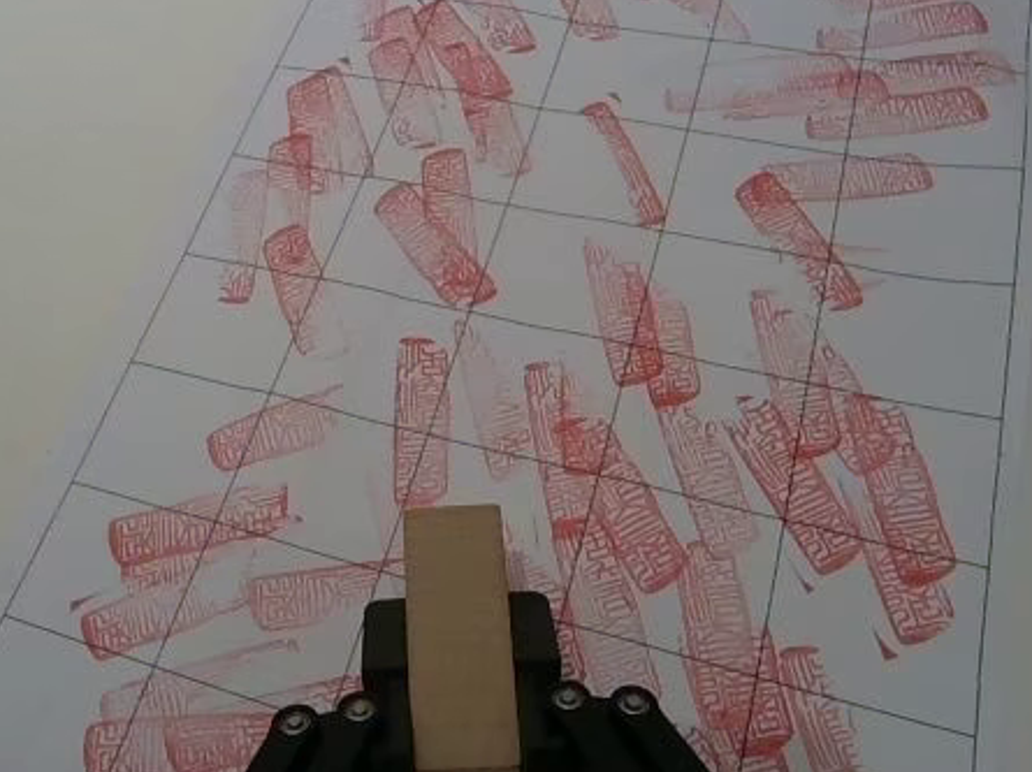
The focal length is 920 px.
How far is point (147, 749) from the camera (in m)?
0.184
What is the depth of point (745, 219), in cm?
21.8
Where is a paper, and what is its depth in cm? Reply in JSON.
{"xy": [613, 226], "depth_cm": 22.2}
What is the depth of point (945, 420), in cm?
19.2
